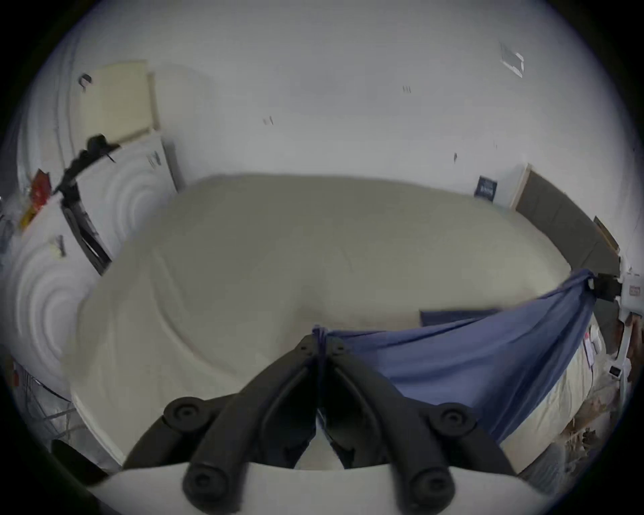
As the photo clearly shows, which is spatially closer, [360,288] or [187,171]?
[360,288]

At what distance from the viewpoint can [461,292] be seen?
1.181 feet

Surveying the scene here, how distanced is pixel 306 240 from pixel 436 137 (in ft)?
2.857

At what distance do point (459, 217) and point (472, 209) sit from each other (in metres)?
0.192

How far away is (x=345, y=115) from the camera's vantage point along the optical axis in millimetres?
711

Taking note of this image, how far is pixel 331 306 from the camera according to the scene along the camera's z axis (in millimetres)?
341

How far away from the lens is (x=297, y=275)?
39.3cm

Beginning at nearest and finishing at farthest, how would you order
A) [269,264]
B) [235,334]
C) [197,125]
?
[235,334] → [269,264] → [197,125]

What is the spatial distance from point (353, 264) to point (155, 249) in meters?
0.596

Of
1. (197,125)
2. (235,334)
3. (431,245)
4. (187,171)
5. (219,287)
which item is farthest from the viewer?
(187,171)

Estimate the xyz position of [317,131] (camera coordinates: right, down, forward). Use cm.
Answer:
(-2.4, -60.0, 77.0)

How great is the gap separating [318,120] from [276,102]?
0.718 ft

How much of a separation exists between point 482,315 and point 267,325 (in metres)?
0.449

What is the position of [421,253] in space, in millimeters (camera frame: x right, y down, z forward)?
(255, -12, 452)

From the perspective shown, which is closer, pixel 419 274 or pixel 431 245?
pixel 419 274

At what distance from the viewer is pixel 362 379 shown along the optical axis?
0.220ft

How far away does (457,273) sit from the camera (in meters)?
0.403

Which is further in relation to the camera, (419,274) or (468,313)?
(419,274)

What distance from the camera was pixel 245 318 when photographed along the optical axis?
315mm

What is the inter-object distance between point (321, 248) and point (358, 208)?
0.806 feet

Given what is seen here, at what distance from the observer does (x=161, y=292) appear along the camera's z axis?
0.336 meters

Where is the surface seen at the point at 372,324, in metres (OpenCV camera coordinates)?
(0.088, 0.116, 0.315)

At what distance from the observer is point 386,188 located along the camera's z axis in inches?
30.63
